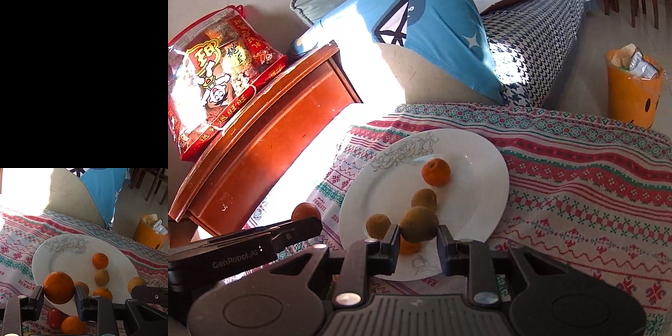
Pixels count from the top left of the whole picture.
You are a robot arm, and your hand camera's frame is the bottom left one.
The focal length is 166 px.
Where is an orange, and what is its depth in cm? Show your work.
Position in the image: (58, 287)
Opposite edges: (58, 271), (58, 304)
Apparent size = 304 - 271 = 33 px
Physical size ~ 2.8 cm
Distance = focal length * physical size / apparent size = 166 * 2.8 / 33 = 14.1 cm
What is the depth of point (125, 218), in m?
1.37
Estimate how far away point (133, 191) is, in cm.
204.1
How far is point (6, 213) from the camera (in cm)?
38.0
